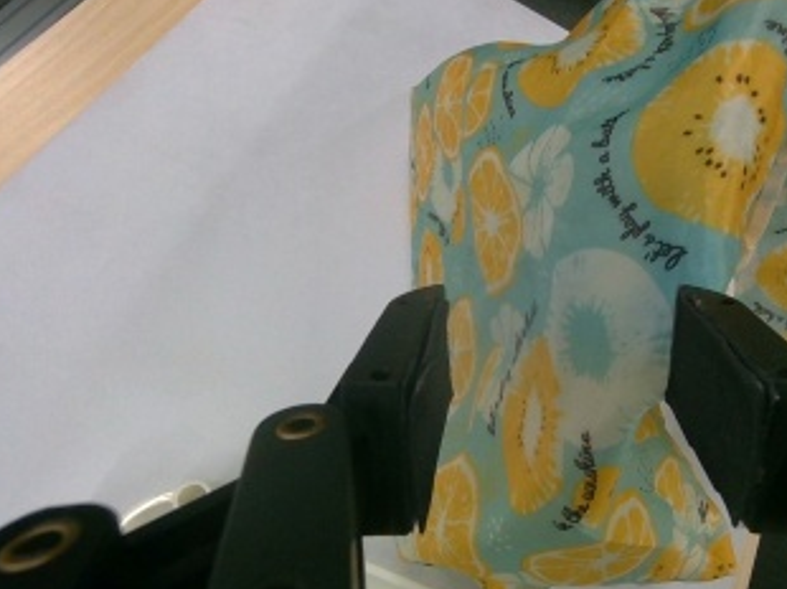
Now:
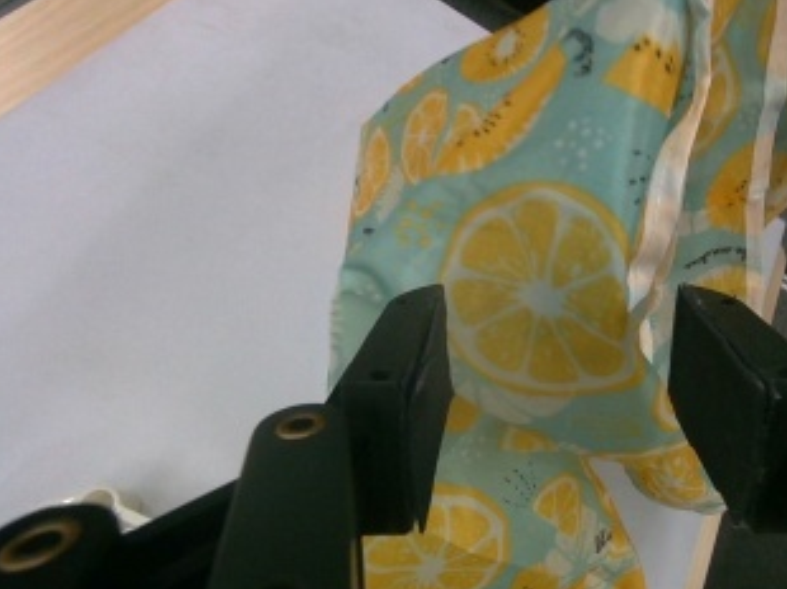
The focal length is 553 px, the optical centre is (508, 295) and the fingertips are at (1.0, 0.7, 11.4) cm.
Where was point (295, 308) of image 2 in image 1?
[359, 301]
